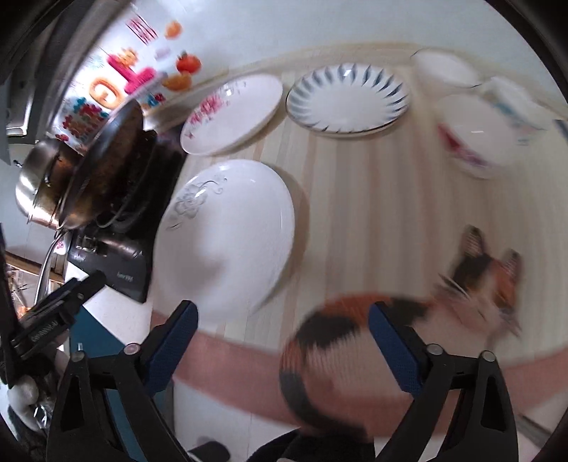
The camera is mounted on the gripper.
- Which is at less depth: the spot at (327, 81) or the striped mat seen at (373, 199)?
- The striped mat seen at (373, 199)
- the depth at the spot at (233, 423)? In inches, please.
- Roughly 7.6 in
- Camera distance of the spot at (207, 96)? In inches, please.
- Roughly 16.0 in
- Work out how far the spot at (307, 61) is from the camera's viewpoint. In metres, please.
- Roughly 0.307 m
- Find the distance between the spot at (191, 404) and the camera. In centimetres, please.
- Roughly 21.6 cm
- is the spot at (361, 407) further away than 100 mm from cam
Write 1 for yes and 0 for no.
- 1
